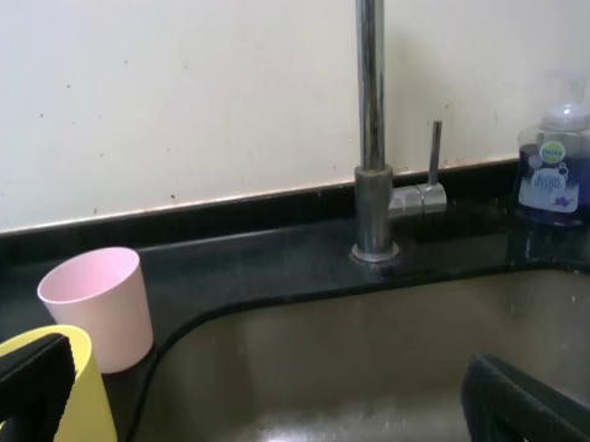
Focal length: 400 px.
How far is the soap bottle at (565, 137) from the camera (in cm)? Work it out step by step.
Physical size ~ 15.8 cm
Endpoints: (544, 223), (580, 76)
Size in the image = sqrt((580 - 544)**2 + (223 - 76)**2) = 151 px
Depth = focal length * physical size / size in the image = 400 * 15.8 / 151 = 41.9 cm
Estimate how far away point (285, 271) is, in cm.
42.5
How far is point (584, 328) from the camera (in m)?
0.378
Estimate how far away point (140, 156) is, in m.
0.478
